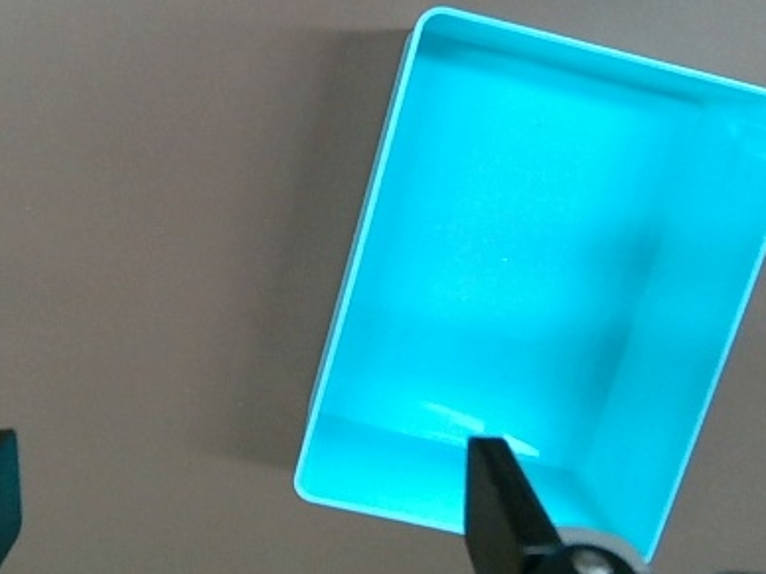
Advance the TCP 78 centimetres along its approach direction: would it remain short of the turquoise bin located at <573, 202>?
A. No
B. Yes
A.
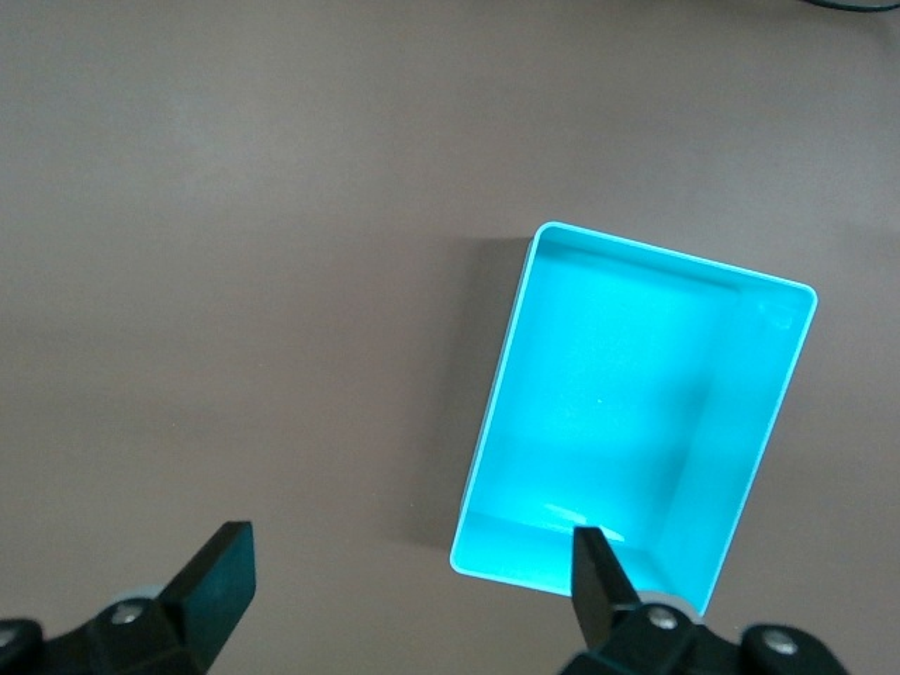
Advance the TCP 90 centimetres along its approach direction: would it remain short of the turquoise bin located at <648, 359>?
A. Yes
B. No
B.
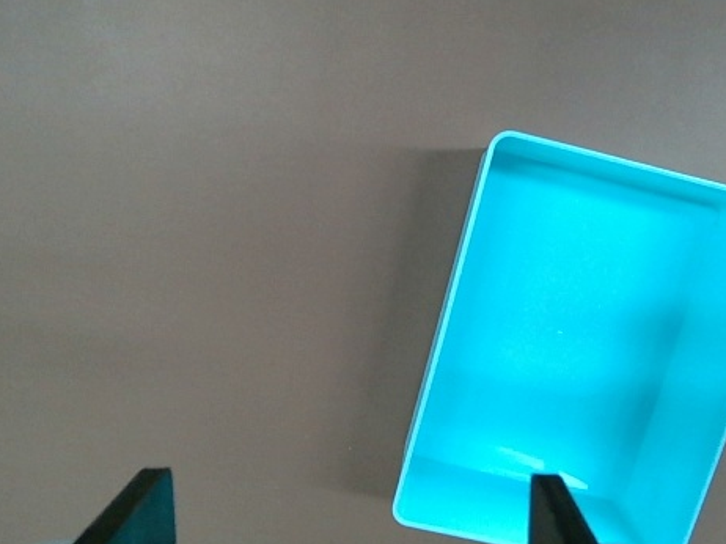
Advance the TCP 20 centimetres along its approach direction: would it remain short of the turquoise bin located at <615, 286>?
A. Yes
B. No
A.
